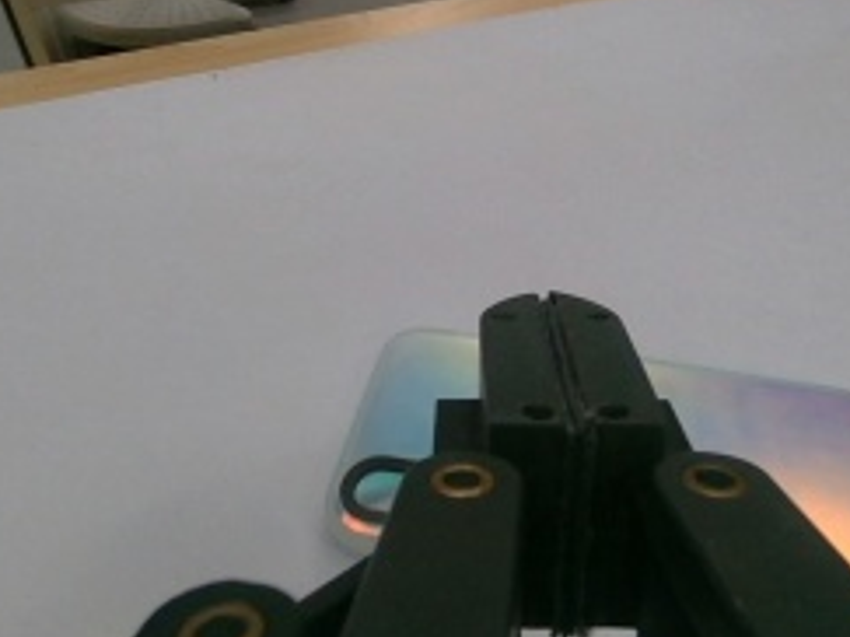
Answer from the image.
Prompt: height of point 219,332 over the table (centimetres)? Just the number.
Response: 0.0

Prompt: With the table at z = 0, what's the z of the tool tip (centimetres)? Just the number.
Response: 8.9

